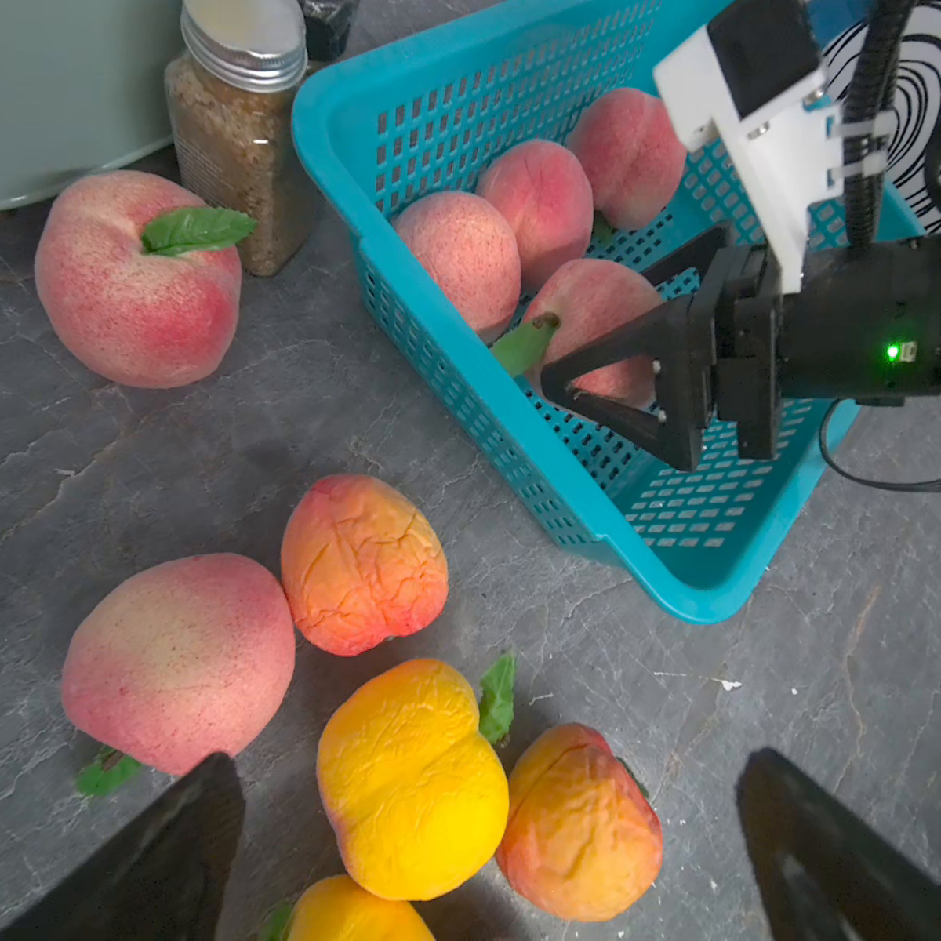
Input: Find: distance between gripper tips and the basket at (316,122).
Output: approximately 21.5 centimeters
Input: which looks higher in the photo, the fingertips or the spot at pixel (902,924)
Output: the fingertips
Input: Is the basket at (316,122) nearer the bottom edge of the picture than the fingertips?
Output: no
